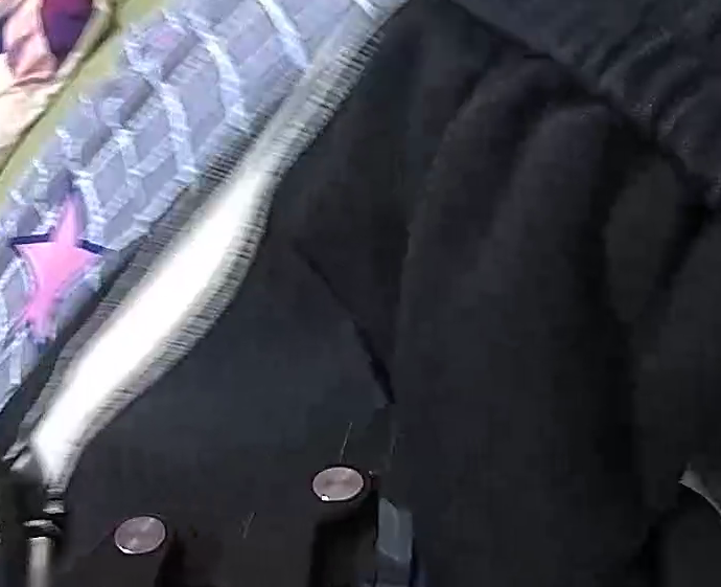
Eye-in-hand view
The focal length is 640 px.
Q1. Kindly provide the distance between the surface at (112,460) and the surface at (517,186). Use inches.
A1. roughly 7.3 inches

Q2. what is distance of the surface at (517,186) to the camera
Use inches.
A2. The camera is 4.0 inches from the surface at (517,186).

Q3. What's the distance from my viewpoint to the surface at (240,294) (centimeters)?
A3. Somewhere near 19.9 centimeters.

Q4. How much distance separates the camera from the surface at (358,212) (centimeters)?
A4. The surface at (358,212) sits about 15.2 centimeters away.

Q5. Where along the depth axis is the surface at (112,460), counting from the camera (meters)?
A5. Roughly 0.220 meters from the viewpoint.

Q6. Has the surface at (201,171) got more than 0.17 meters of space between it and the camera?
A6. Yes

